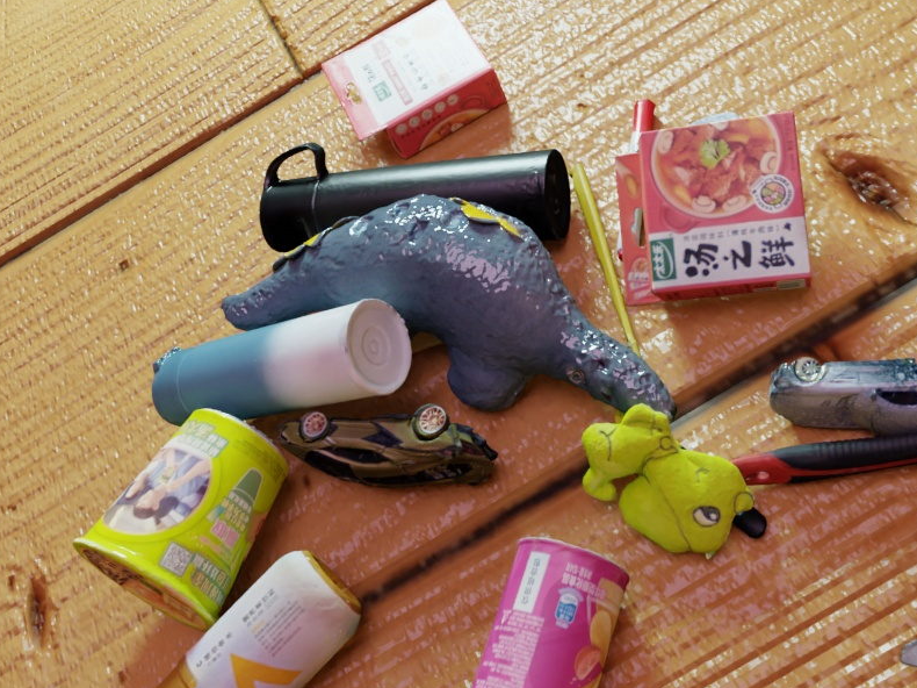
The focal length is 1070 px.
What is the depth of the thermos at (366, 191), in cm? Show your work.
Edge pixels: (260, 198), (569, 187)
True size across the view ≈ 24.0 cm
Size in the image = √((569 - 260)² + (198 - 187)²) = 309 px
Depth = focal length · true size / size in the image = 1070 · 24.0 / 309 = 83.1 cm
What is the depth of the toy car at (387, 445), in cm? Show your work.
Edge pixels: (285, 449), (487, 442)
True size across the view ≈ 13.7 cm
Size in the image = √((487 - 285)² + (449 - 442)²) = 202 px
Depth = focal length · true size / size in the image = 1070 · 13.7 / 202 = 72.6 cm
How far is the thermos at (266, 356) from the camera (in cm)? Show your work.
Edge pixels: (152, 387), (410, 341)
True size across the view ≈ 18.6 cm
Size in the image = √((410 - 152)² + (387 - 341)²) = 262 px
Depth = focal length · true size / size in the image = 1070 · 18.6 / 262 = 76.0 cm
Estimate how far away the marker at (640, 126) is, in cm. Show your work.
Edge pixels: (638, 100), (622, 261)
True size across the view ≈ 12.2 cm
Size in the image = √((638 - 622)² + (261 - 100)²) = 162 px
Depth = focal length · true size / size in the image = 1070 · 12.2 / 162 = 80.6 cm
